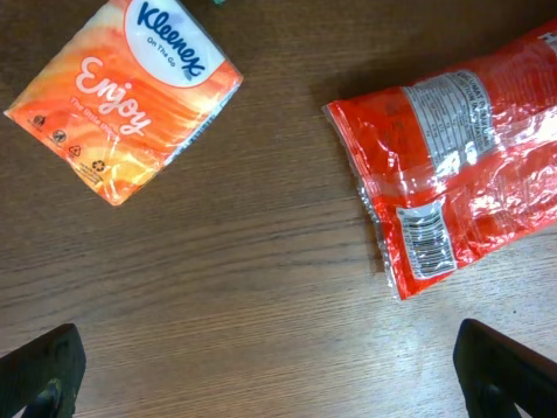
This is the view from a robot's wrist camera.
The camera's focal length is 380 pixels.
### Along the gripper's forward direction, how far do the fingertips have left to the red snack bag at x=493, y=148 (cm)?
9.7

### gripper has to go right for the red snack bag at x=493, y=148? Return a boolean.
true

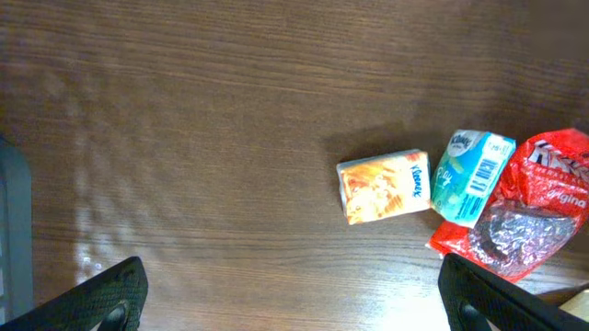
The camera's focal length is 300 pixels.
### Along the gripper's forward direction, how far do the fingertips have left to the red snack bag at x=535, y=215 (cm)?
13.8

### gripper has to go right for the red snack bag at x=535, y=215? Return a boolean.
true

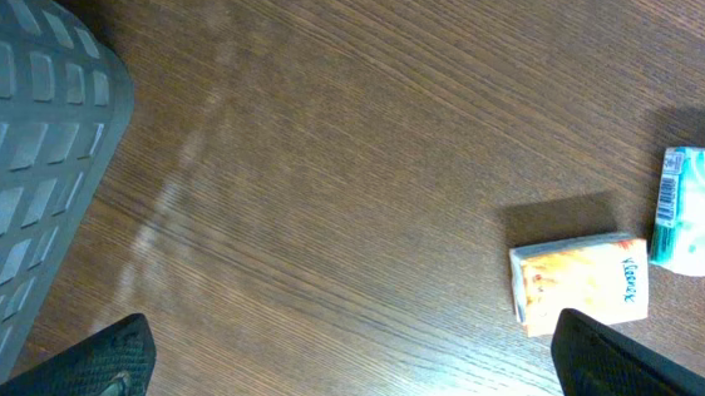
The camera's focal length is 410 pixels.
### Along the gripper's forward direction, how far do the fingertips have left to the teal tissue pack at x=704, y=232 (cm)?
13.2

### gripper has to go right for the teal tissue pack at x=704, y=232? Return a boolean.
true

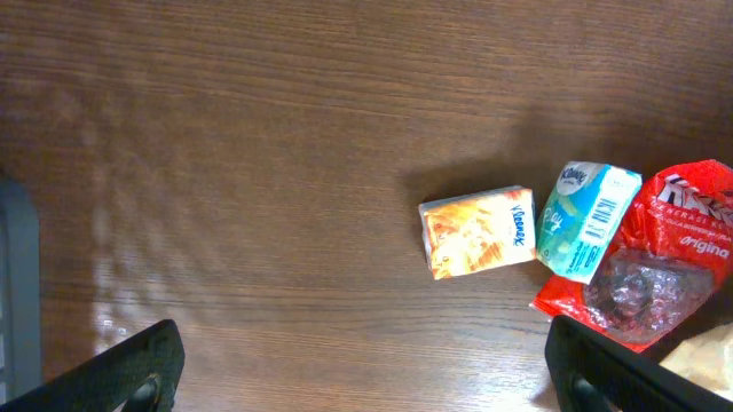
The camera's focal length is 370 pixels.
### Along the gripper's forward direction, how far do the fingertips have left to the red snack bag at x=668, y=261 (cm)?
14.1

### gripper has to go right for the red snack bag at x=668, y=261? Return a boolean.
true

